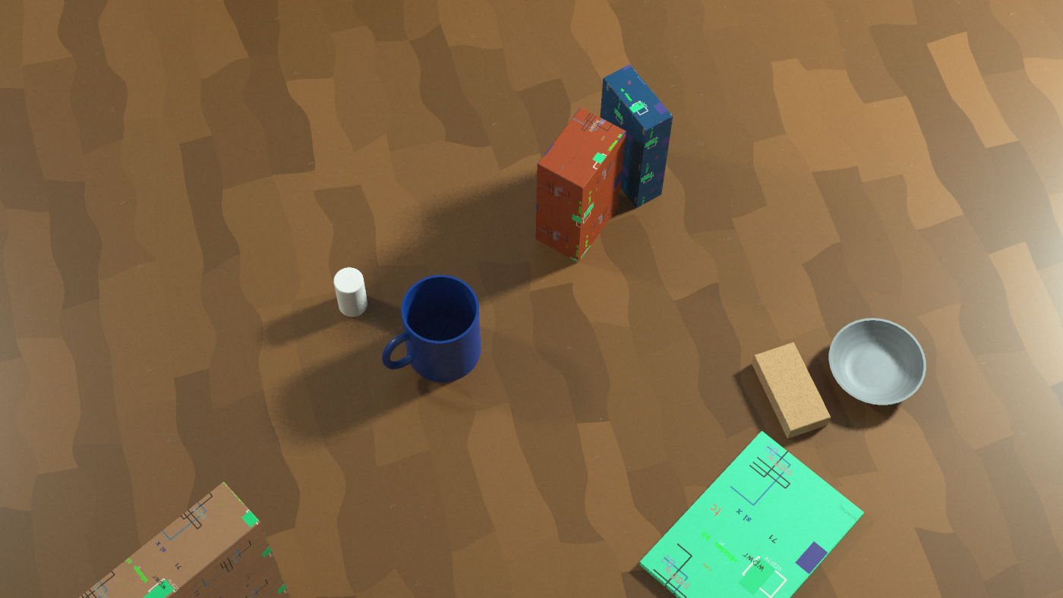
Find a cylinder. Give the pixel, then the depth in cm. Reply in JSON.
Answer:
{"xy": [350, 292], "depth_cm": 192.0}

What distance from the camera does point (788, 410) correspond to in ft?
6.207

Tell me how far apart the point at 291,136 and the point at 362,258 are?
0.691ft

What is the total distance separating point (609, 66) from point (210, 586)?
0.939 metres

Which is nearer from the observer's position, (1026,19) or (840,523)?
(840,523)

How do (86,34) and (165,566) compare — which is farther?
(86,34)

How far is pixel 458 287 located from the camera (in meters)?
1.897

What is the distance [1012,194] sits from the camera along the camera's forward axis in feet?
6.778

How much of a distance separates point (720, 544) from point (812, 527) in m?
0.108

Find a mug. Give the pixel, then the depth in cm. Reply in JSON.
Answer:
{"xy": [438, 320], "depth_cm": 196.8}

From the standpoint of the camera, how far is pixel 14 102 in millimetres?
2124

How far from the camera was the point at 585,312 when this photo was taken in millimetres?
1980

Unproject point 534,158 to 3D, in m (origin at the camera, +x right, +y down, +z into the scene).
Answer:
(0.004, -0.182, 2.087)

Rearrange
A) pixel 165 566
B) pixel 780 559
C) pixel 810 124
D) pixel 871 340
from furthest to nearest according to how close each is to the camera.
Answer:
pixel 810 124, pixel 871 340, pixel 780 559, pixel 165 566

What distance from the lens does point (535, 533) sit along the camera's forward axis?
1841 millimetres

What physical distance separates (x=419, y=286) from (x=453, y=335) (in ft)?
0.330

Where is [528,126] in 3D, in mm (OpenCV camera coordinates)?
(-4, -227, 2112)

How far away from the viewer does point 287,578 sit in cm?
181.4

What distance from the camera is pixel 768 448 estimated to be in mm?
1883
